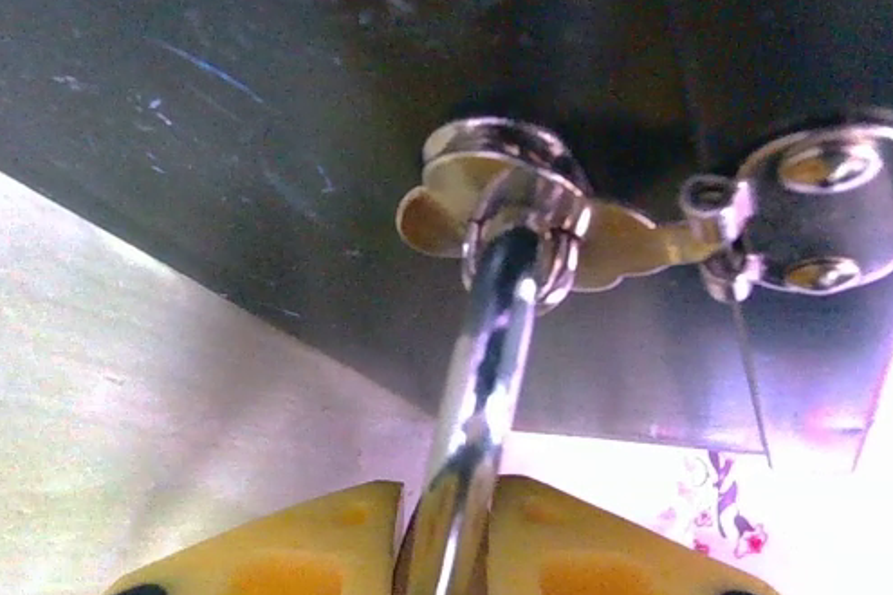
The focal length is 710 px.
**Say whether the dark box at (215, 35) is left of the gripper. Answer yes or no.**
yes

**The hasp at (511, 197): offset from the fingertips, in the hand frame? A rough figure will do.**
1 cm right; 5 cm up; 1 cm back

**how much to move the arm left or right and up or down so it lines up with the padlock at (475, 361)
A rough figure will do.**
0 cm right; 4 cm up

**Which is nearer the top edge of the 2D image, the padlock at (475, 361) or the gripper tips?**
the padlock at (475, 361)

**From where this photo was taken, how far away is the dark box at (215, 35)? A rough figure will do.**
approximately 5 cm

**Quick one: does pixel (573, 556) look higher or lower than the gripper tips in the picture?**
lower

